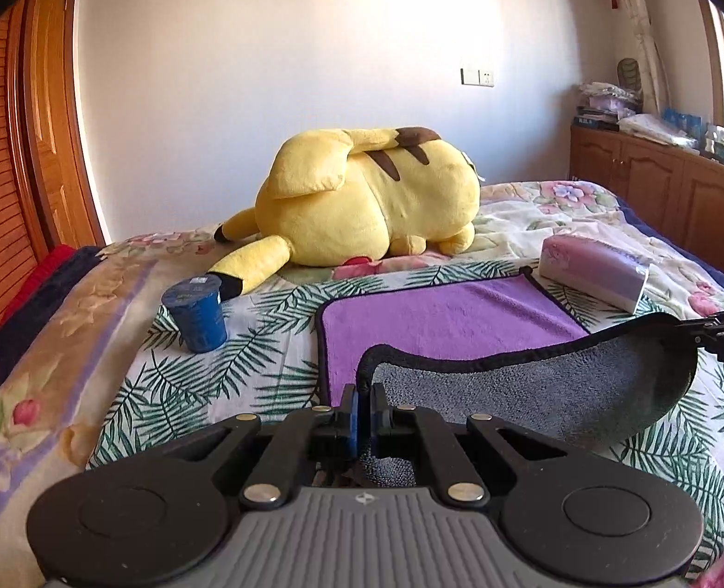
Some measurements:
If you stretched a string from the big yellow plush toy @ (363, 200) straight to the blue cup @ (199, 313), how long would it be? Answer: 11.6 inches
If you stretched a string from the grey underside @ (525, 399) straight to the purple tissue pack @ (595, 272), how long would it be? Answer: 11.1 inches
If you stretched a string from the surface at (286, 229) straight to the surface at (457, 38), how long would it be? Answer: 54.4 inches
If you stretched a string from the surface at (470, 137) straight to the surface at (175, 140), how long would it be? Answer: 52.4 inches
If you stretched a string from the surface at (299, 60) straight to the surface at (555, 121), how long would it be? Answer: 49.7 inches
